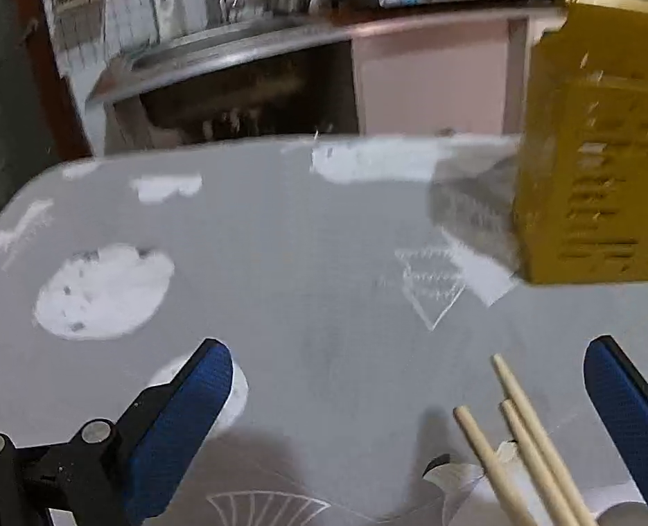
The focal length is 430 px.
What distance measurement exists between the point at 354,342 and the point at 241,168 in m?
0.22

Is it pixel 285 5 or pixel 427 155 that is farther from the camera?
pixel 285 5

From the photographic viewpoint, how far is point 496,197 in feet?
0.98

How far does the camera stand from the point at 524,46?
1078 millimetres

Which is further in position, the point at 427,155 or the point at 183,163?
the point at 183,163

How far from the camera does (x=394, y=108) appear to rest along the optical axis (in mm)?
1096

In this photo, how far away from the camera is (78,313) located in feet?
0.87

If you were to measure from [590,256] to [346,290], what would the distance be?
146mm

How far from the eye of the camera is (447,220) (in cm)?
28.7

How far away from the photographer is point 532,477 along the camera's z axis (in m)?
0.15

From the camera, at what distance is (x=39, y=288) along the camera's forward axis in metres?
0.29

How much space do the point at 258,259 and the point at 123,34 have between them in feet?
4.26

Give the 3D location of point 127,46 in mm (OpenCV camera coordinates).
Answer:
(-687, -683, 1188)

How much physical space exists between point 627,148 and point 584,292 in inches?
3.68

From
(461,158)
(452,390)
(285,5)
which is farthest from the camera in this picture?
(285,5)

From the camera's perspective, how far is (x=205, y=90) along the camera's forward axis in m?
0.92

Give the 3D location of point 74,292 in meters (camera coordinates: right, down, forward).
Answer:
(-0.190, 0.026, 0.283)

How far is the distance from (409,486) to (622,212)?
0.587 ft

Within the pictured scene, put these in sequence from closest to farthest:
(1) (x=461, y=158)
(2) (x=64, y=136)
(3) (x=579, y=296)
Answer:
1. (3) (x=579, y=296)
2. (1) (x=461, y=158)
3. (2) (x=64, y=136)

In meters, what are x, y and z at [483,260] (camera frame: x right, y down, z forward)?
(0.099, -0.001, 0.255)

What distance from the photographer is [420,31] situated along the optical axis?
98.0cm

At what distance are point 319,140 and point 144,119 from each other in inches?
29.38

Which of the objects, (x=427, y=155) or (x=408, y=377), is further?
(x=427, y=155)
